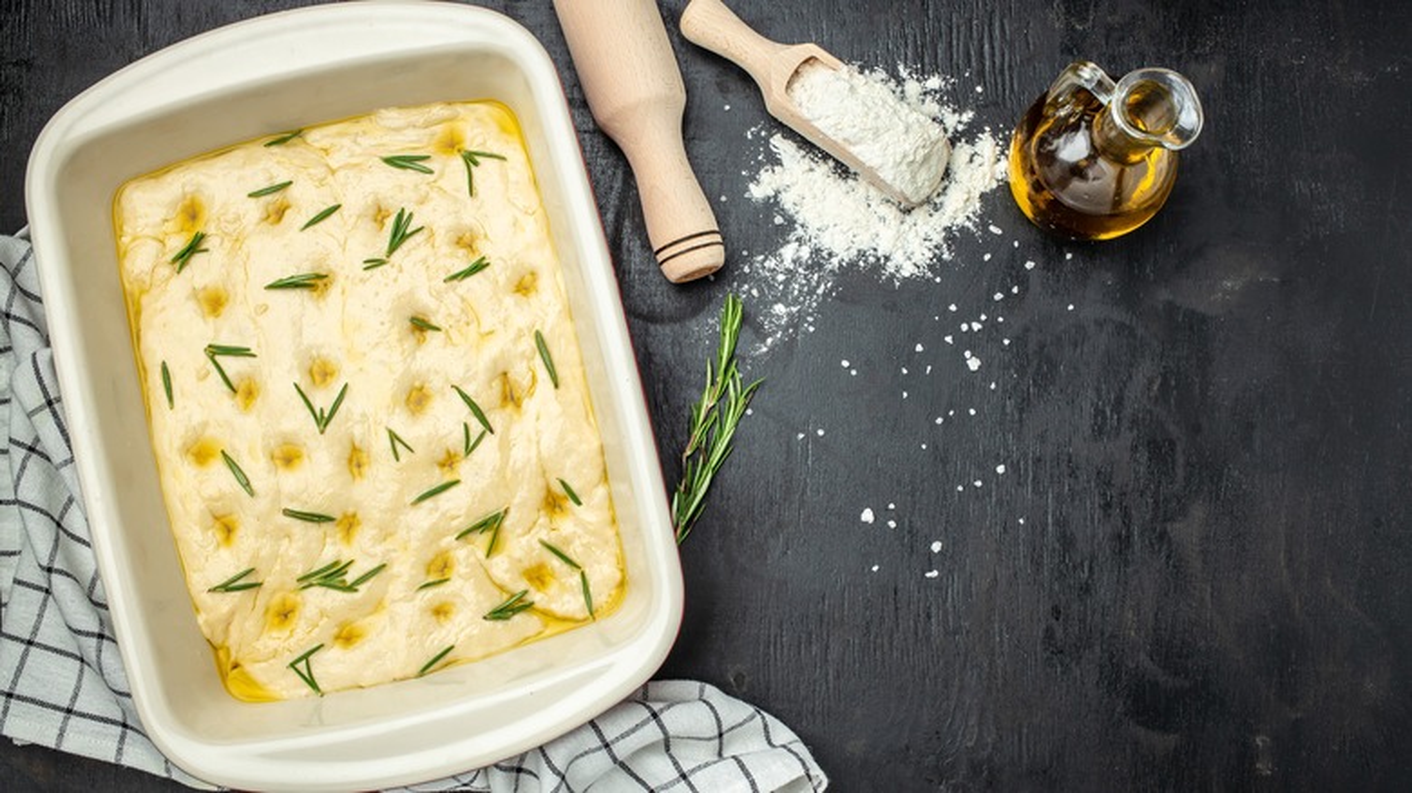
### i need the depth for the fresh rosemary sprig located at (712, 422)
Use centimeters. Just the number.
83.0

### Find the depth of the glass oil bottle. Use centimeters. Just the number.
77.3

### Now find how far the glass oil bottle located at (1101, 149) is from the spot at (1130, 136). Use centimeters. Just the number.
2.3

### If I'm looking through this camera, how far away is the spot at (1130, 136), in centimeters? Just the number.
75.2

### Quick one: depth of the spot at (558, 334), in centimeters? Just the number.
76.5

